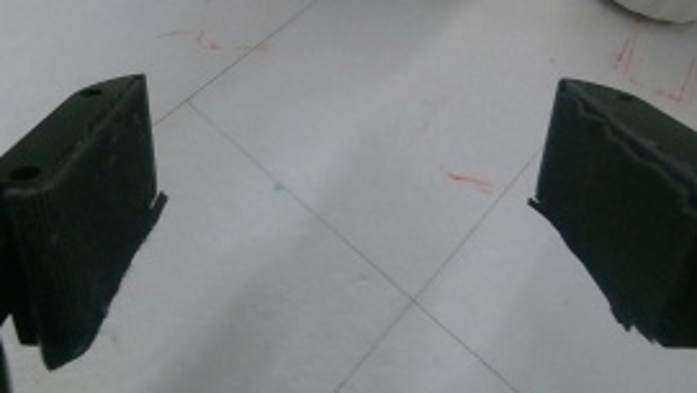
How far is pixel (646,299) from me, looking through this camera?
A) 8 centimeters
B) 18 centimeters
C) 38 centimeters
A) 8 centimeters

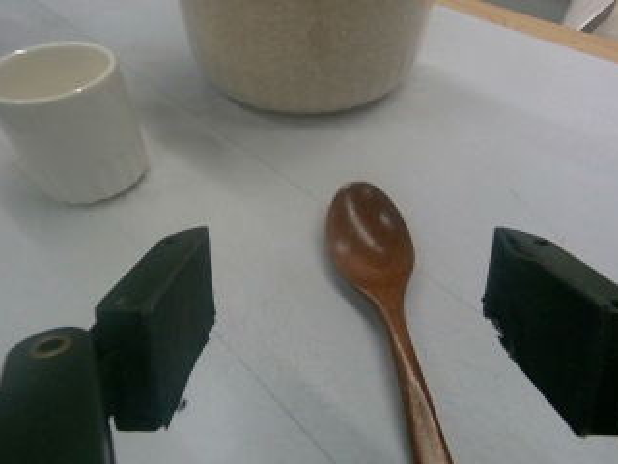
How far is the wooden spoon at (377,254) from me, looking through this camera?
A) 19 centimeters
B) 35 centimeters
A) 19 centimeters

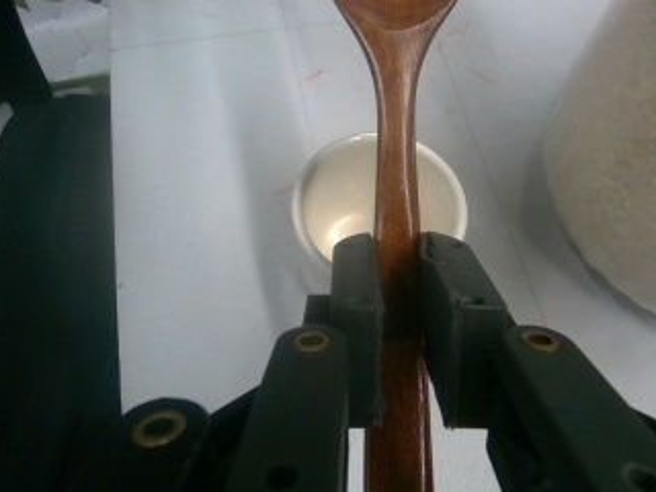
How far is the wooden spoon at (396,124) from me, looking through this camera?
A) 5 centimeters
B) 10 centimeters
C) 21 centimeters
B) 10 centimeters

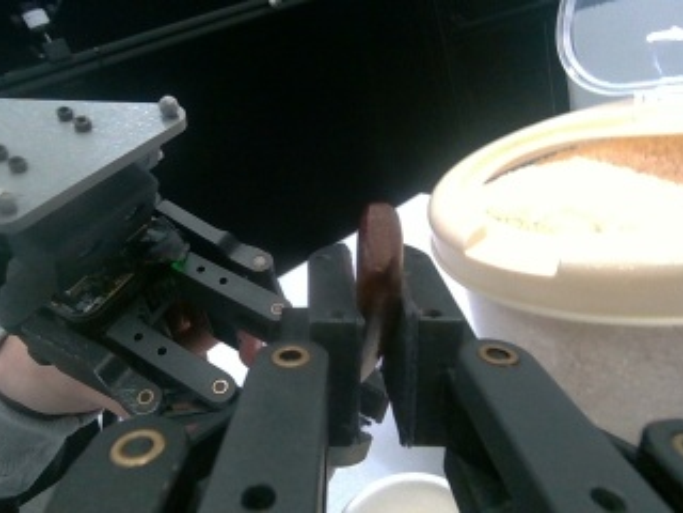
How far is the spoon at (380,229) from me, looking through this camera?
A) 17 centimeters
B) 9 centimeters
B) 9 centimeters

